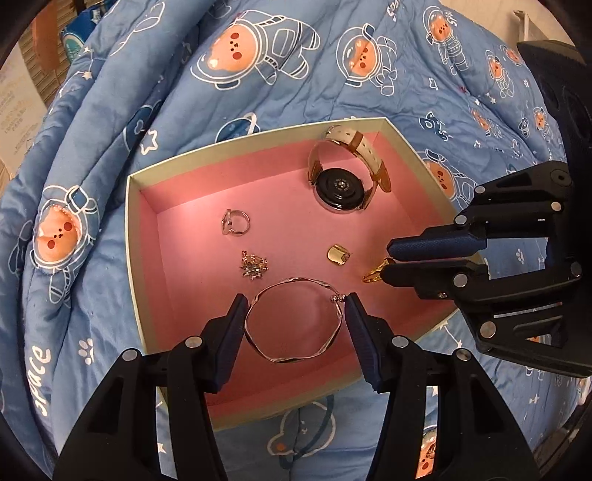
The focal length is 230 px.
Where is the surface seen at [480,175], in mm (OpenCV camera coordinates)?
(243, -83, 215)

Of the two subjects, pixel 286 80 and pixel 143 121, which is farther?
pixel 286 80

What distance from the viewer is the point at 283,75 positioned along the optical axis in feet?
0.553

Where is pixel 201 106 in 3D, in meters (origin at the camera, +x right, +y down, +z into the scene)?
(-0.075, -0.107, 0.150)

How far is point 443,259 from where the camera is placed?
108 mm

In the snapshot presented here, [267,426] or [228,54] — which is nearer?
[267,426]

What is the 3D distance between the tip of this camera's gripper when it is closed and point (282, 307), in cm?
1.4

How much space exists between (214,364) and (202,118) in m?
0.177

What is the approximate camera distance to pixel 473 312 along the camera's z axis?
69mm

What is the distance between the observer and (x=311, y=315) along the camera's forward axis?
0.455 ft

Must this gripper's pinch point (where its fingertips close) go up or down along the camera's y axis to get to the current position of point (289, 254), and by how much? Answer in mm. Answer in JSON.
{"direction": "up", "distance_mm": 25}

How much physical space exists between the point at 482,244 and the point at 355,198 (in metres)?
0.101

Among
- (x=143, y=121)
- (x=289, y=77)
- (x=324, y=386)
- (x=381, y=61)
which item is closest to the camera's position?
(x=324, y=386)

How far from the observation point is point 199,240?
151 mm

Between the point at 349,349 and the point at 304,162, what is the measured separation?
14.4cm

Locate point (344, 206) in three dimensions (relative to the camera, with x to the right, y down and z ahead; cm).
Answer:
(3.7, -2.5, 16.6)

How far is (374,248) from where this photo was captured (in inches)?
6.39

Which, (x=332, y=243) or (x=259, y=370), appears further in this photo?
(x=332, y=243)

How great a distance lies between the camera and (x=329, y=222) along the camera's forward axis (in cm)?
16.7

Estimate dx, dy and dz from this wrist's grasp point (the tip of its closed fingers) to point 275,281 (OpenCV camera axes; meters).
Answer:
(-0.013, -0.008, 0.015)

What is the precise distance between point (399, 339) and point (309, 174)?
0.129 meters

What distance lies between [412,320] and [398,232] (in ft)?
0.234

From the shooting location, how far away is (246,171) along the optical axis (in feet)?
0.529

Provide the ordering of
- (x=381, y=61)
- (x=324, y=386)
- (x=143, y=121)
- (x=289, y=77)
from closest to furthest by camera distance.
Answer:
(x=324, y=386) < (x=143, y=121) < (x=289, y=77) < (x=381, y=61)

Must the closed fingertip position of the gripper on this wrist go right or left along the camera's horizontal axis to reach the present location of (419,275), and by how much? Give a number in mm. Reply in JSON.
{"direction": "right", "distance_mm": 64}

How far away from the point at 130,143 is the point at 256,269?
14.0 centimetres

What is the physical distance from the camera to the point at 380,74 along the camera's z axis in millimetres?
205
